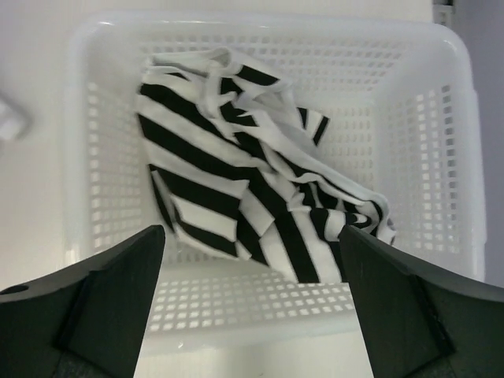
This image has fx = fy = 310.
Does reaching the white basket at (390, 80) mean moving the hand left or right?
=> right
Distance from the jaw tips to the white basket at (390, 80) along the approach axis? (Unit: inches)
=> about 9.3 in
